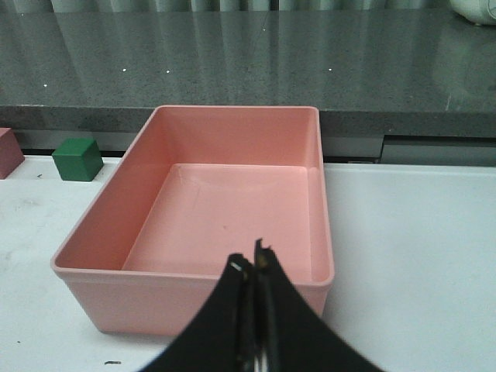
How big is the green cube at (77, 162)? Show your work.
True span ≈ 6.5 cm
Edge pixels: (77, 138), (77, 180)
Apparent span = 180 − 138 = 42 px
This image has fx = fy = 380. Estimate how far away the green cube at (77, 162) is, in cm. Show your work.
Depth = focal length × true span ÷ apparent span = 380 × 6.5 ÷ 42 = 58.8 cm
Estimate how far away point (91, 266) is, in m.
0.385
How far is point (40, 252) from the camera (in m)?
0.480
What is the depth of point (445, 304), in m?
0.397
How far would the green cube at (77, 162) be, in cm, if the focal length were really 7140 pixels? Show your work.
Depth = focal length × true span ÷ apparent span = 7140 × 6.5 ÷ 42 = 1105.0 cm
